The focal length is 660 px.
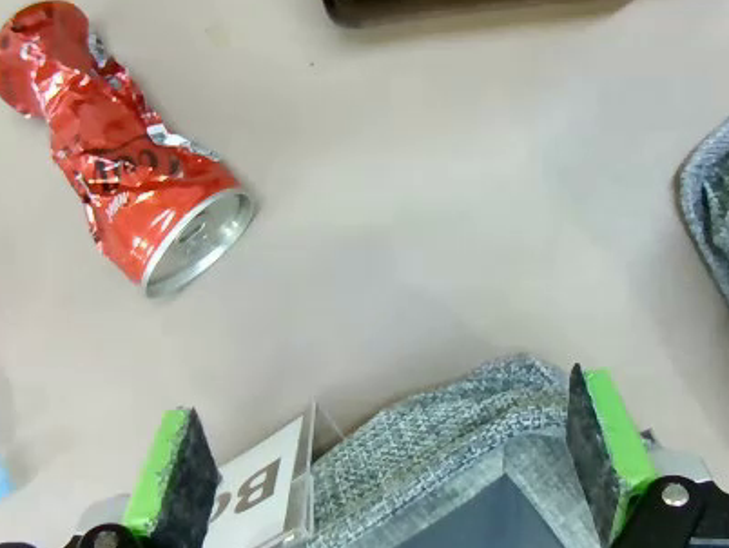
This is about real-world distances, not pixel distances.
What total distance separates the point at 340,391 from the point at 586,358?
0.093m

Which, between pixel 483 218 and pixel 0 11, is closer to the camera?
pixel 483 218

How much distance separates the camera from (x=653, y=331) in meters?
0.230

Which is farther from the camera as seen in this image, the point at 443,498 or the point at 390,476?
the point at 443,498

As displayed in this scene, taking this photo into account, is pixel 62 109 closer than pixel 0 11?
Yes

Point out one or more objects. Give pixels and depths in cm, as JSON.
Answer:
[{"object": "crushed red can", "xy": [120, 176], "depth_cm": 21.2}]

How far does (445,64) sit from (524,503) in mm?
168

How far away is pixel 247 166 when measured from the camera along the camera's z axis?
25.4cm

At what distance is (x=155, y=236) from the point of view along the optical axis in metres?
0.209

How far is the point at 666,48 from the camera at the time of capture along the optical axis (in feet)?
0.759

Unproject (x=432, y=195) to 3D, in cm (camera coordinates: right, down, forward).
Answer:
(2.5, -2.9, 24.3)

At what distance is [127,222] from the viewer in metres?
0.210

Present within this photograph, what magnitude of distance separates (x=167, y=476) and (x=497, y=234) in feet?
0.532

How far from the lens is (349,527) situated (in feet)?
0.555

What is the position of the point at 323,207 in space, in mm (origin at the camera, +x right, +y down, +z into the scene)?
(-16, -25, 249)

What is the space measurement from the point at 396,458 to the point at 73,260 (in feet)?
0.537

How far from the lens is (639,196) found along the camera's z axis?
0.762 feet

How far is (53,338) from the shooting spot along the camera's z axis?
26.4 centimetres
